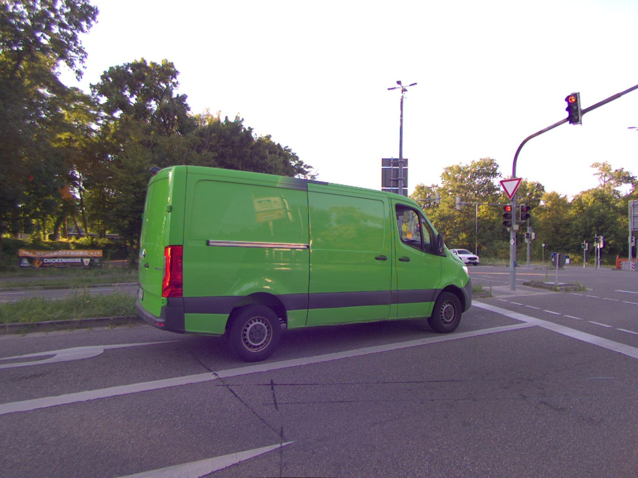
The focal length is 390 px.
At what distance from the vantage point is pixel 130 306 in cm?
722

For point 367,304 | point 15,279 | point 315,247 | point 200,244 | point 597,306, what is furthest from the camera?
point 15,279

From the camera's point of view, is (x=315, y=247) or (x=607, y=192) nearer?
(x=315, y=247)

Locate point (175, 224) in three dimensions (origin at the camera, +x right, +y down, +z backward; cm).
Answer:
(-163, -16, -435)

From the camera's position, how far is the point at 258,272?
4.89m

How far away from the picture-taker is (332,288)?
557 cm

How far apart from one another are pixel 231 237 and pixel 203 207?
18.5 inches

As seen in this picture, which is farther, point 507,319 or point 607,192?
point 607,192

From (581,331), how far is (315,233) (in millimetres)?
5197

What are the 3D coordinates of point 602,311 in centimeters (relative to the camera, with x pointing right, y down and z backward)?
(651, 160, -941)

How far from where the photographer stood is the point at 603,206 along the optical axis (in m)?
69.8

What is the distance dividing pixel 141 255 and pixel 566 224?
2845 inches

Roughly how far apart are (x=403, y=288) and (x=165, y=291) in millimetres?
3632

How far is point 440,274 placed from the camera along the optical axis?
6838 millimetres

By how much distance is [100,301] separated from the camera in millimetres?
7090

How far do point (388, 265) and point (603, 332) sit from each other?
4034 mm

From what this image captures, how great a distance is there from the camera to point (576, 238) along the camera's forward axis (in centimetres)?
6118

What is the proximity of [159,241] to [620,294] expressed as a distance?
1423 cm

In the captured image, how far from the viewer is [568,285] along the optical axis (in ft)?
50.6

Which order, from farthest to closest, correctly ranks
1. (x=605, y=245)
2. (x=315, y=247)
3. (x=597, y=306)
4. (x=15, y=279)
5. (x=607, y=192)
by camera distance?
(x=607, y=192) → (x=605, y=245) → (x=15, y=279) → (x=597, y=306) → (x=315, y=247)

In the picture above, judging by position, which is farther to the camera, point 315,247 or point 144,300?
point 315,247

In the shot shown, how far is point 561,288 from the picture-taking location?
1470 centimetres

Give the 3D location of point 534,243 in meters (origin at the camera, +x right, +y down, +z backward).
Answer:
(34.57, 0.69, -65.20)
